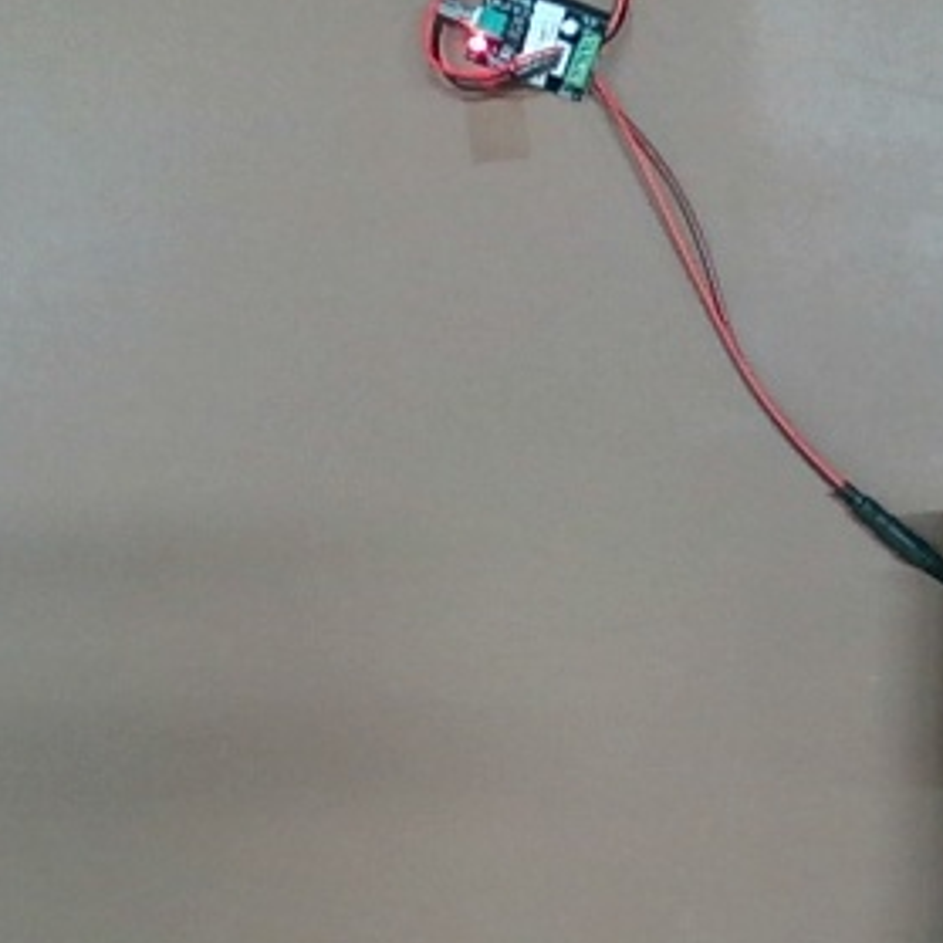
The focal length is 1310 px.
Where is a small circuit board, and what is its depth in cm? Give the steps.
Location: (522, 18)
Opposite edges: (474, 11), (597, 60)
Apparent size = √((597 − 474)² + (60 − 11)²) = 132 px
Physical size ≈ 5.1 cm
Distance from the camera = focal length × physical size ÷ apparent size = 1310 × 5.1 ÷ 132 = 50.6 cm
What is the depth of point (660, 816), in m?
0.562
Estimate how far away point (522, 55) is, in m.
0.507
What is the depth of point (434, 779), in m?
0.564
